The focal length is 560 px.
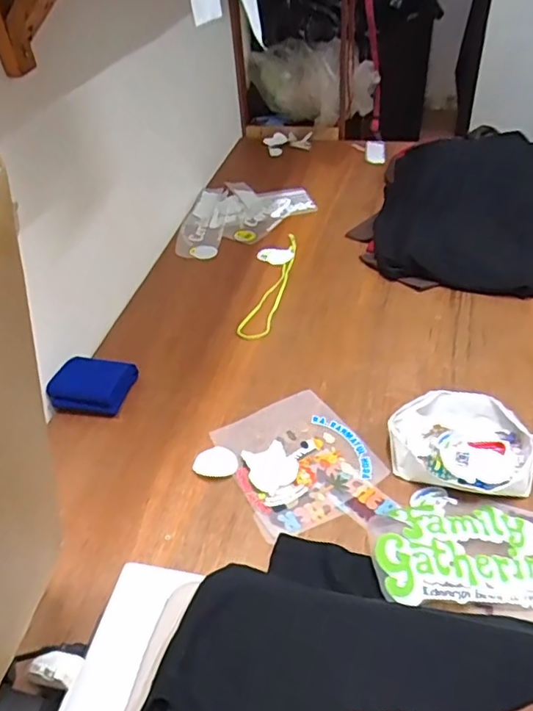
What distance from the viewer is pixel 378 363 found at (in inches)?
38.41

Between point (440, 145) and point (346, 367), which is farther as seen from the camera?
point (440, 145)

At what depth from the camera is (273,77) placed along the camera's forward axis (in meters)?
1.646

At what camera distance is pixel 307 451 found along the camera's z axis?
837mm

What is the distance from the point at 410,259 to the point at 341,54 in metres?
0.750

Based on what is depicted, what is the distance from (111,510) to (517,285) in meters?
0.850

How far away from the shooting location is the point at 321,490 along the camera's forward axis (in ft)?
2.568

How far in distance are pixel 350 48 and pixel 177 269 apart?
0.816m

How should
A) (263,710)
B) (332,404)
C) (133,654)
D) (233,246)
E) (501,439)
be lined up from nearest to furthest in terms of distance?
1. (263,710)
2. (133,654)
3. (501,439)
4. (332,404)
5. (233,246)

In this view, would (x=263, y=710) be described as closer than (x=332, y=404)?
Yes

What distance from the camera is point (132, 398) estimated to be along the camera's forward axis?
93.9 cm

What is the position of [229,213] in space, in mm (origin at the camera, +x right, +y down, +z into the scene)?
(-91, -347, 1377)

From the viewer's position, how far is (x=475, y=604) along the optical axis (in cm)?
64.3

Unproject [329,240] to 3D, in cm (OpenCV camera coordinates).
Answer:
(14.0, -25.5, 125.4)

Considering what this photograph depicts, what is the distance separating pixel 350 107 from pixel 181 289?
2.815ft

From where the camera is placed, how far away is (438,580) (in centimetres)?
65.0

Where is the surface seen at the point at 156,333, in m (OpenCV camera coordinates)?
(-0.202, -0.040, 1.037)

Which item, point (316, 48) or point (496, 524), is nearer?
point (496, 524)

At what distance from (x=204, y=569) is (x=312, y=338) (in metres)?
0.453

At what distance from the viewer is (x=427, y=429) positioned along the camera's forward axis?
830mm

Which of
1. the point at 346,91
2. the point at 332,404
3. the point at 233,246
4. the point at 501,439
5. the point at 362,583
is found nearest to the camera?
the point at 362,583

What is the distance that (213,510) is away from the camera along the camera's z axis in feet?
2.518

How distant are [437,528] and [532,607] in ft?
0.431
